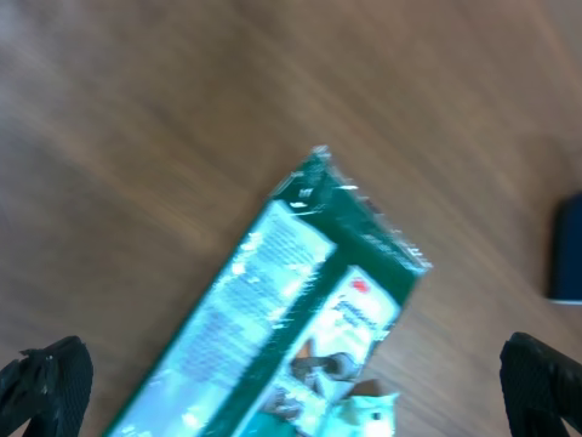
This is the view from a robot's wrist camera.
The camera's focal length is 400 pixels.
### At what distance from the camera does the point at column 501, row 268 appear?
roughly 36.9 centimeters

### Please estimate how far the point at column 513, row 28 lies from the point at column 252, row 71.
roughly 27.9 centimeters

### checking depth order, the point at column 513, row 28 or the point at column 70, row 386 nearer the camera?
the point at column 70, row 386

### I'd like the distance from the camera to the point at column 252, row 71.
roughly 25.0 centimeters

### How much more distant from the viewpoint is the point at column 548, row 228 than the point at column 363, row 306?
roughly 12.7 centimeters

